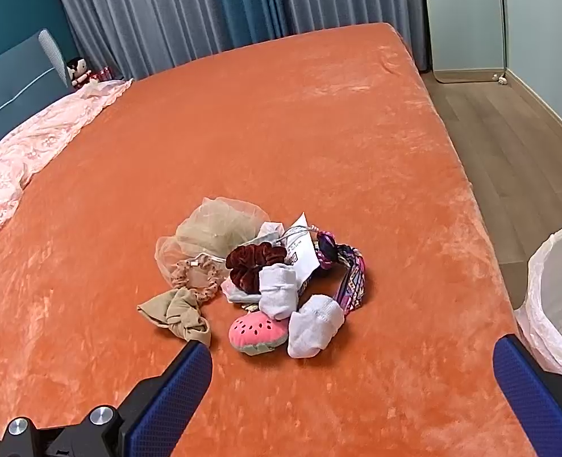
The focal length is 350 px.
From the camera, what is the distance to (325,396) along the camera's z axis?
322mm

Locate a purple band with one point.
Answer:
(349, 278)

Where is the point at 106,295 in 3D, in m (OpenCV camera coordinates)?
(-0.304, 0.110, 0.541)

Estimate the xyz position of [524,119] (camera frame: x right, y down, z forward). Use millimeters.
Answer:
(1188, -569, 1382)

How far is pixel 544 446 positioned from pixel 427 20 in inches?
88.49

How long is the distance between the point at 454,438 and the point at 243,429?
0.210 m

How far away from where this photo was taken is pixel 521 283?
82.0 cm

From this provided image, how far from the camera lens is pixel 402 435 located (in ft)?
0.882

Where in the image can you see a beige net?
(219, 227)

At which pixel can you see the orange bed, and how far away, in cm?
(292, 141), 71.4 cm

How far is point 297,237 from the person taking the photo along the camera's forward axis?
44.6 centimetres

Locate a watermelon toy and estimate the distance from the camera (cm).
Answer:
[258, 335], 36.1 cm

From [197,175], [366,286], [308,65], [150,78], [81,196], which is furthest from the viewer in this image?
[150,78]

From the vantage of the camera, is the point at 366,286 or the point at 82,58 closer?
the point at 366,286

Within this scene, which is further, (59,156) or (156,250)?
(59,156)

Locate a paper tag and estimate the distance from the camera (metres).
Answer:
(305, 246), 0.422 metres

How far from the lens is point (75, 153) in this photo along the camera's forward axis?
1209mm

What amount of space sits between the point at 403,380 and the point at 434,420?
54 millimetres

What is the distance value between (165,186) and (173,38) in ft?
5.926

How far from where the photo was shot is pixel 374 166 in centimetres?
57.3

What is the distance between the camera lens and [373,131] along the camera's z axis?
26.07 inches

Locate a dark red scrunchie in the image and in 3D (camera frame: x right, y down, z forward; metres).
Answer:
(250, 261), at (-0.038, 0.040, 0.432)

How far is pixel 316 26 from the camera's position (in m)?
1.870
